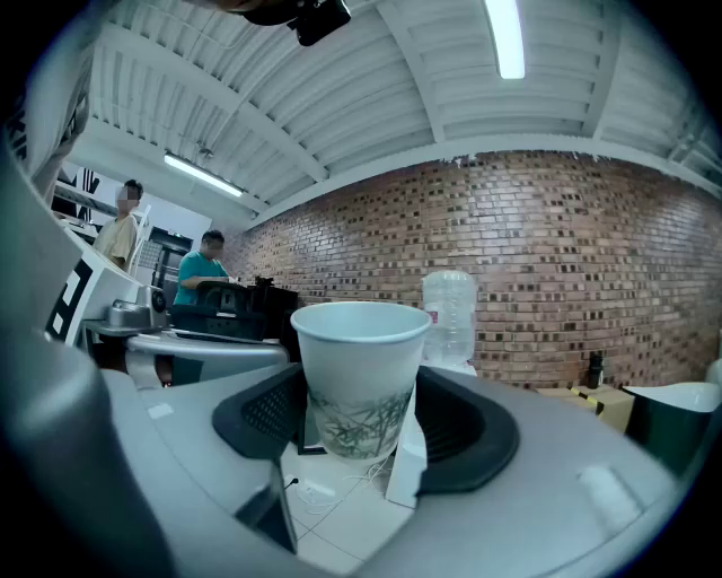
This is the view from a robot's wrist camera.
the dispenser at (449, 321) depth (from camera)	66.5 cm.
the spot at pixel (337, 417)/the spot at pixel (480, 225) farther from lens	The spot at pixel (480, 225).
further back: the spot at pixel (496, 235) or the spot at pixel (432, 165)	The spot at pixel (432, 165).
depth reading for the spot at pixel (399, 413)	7.2 cm.
